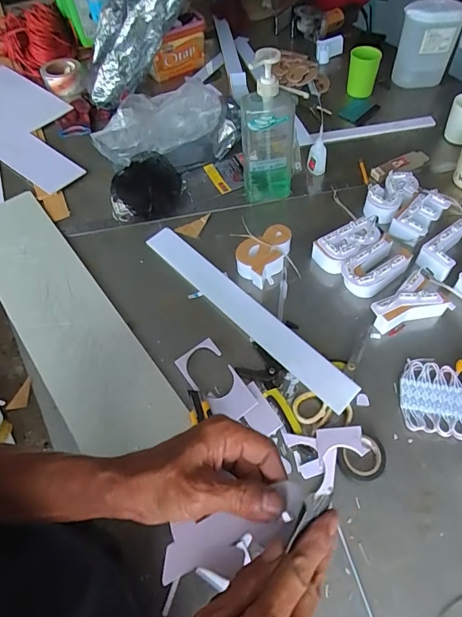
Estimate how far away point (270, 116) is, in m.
0.69
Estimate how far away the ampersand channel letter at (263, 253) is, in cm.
70.8
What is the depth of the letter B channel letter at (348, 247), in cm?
71.3
